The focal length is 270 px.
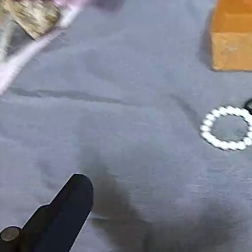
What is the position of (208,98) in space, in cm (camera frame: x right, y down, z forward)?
(10.8, -3.7, 34.1)

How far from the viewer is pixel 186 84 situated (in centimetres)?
37.2

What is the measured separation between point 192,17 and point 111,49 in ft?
0.59

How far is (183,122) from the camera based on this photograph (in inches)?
12.82

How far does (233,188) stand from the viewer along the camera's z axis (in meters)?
0.25

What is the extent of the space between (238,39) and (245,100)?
8.3 cm

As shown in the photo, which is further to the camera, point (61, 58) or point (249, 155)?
point (61, 58)

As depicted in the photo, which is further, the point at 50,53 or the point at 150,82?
the point at 50,53

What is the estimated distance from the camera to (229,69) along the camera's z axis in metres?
0.36

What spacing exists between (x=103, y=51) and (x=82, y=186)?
42.3 cm

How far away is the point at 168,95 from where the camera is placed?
0.37 meters

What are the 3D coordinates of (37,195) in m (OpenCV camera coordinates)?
(-0.116, 0.087, 0.319)

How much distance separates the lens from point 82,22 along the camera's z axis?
62.3 centimetres

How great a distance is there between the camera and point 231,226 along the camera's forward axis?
22.6 cm

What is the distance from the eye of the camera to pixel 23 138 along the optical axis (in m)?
0.39

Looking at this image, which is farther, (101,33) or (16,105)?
(101,33)

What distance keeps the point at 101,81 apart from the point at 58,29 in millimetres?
344
